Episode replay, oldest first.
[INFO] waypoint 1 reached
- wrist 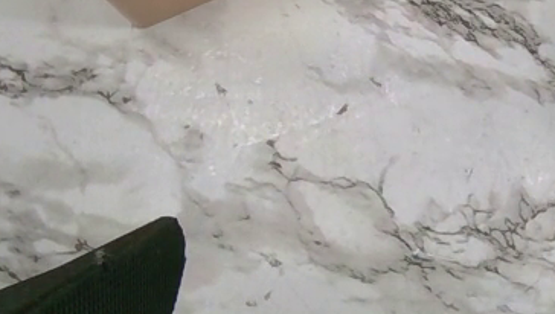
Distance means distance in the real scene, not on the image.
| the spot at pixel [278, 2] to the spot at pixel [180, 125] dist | 7.1 cm |
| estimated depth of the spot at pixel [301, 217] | 30.0 cm |
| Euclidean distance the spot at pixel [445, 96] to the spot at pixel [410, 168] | 3.7 cm |
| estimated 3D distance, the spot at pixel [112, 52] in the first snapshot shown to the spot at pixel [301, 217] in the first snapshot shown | 11.2 cm |
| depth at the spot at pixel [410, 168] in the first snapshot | 29.8 cm |
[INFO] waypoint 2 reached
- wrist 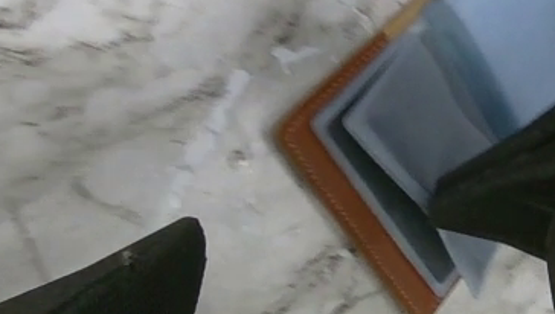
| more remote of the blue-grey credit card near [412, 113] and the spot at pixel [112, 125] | The blue-grey credit card near [412, 113] |
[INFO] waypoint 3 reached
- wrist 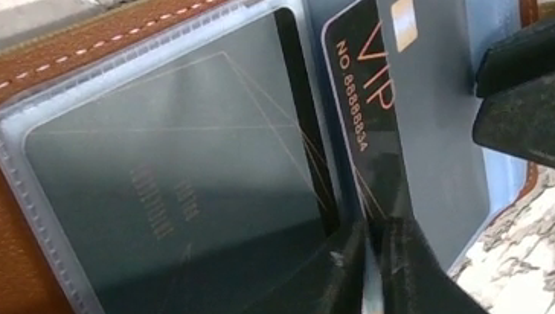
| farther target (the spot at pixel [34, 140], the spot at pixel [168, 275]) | The spot at pixel [168, 275] |
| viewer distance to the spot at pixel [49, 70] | 10.3 cm |
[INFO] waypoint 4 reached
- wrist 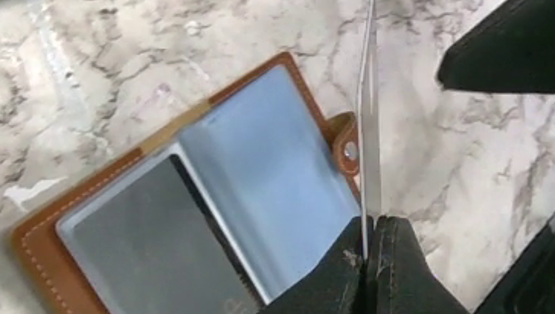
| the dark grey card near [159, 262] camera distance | 25.2 cm |
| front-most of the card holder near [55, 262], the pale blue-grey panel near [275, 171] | The card holder |
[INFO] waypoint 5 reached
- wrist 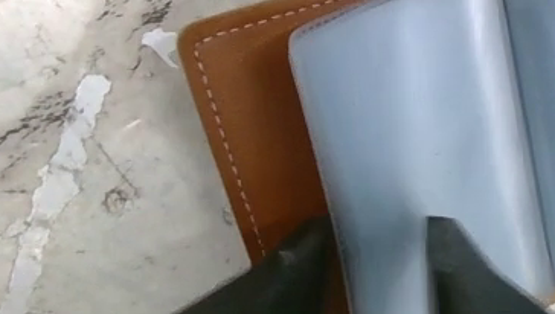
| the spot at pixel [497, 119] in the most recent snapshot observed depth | 15.5 cm |
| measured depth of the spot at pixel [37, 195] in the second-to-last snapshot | 23.7 cm |
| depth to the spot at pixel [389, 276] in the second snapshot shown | 25.6 cm |
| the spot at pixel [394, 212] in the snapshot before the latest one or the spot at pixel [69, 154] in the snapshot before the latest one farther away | The spot at pixel [394, 212] in the snapshot before the latest one |
